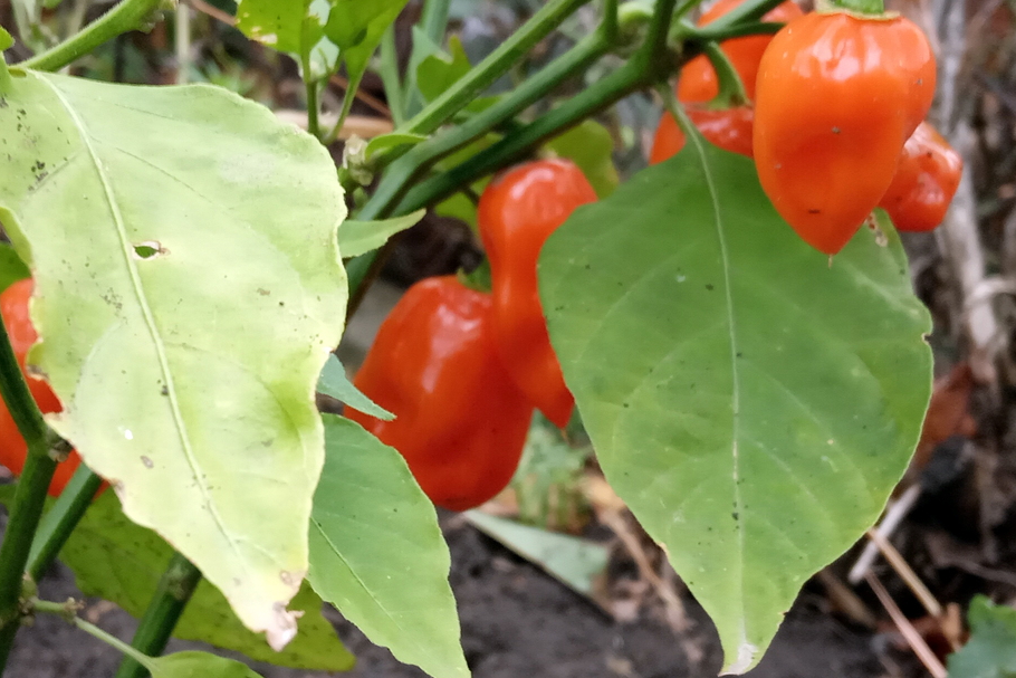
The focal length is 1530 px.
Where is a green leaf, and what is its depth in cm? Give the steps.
Position in the image: (174, 304)
Edge pixels: (78, 79), (293, 629)
Size in pixels = √((293 - 78)² + (629 - 79)²) = 591 px
Real size ≈ 7.3 cm
Depth = focal length · real size / size in pixels = 1530 · 7.3 / 591 = 18.9 cm
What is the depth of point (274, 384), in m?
0.19
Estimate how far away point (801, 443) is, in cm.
26.8
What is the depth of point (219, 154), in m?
0.20
